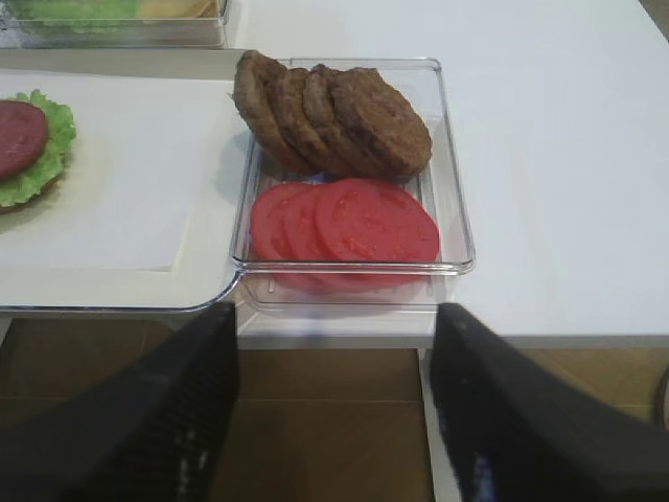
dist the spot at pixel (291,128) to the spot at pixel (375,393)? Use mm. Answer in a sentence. Measured in 3D, the distance from the spot at pixel (291,128) to the spot at pixel (375,393) is 923 millimeters.
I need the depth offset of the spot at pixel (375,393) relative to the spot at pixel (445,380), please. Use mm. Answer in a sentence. Taking the spot at pixel (445,380) as the reference, the spot at pixel (375,393) is farther away by 1029 millimeters.
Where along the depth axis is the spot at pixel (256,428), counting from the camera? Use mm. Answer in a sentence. The z-distance from the camera to the spot at pixel (256,428) is 1094 millimeters.
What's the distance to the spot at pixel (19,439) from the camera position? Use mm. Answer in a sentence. The spot at pixel (19,439) lies at roughly 61 millimeters from the camera.
